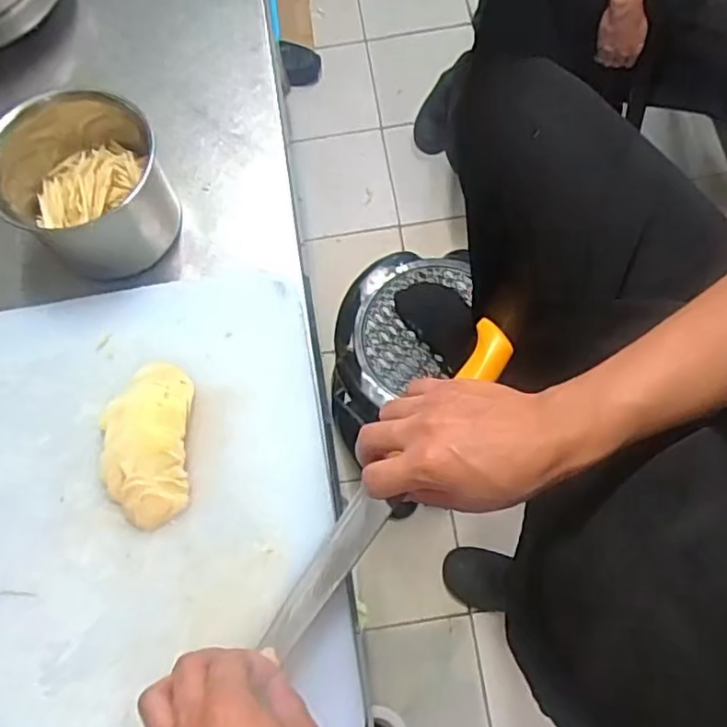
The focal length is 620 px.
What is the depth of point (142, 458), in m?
0.473
